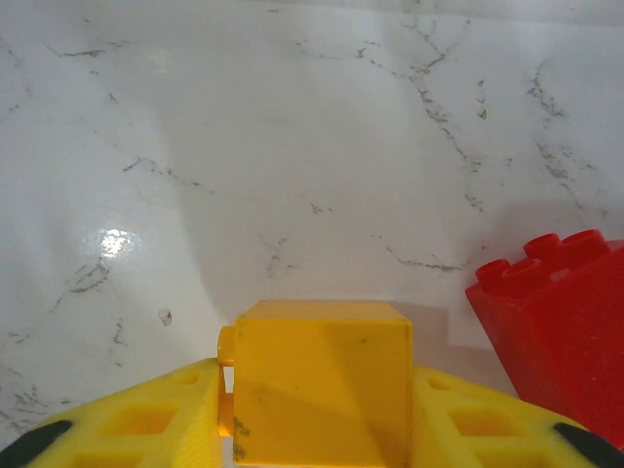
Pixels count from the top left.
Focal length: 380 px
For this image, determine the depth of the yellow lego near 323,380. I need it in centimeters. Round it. 8
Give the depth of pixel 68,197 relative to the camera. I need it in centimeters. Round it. 12
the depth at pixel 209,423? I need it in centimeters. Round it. 8
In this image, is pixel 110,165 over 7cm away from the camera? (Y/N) Y
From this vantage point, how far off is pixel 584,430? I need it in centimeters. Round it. 6
